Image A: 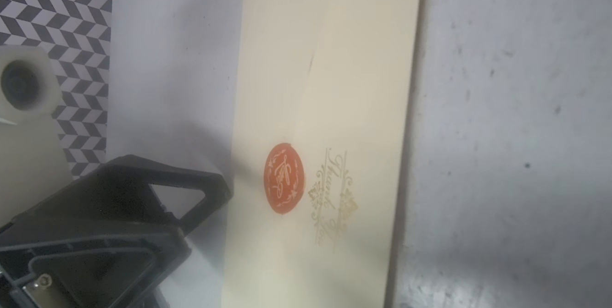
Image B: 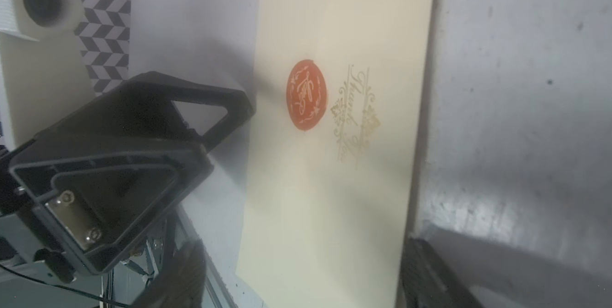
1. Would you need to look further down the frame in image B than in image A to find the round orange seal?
No
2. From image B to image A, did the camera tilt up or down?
Up
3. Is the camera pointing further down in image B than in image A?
Yes
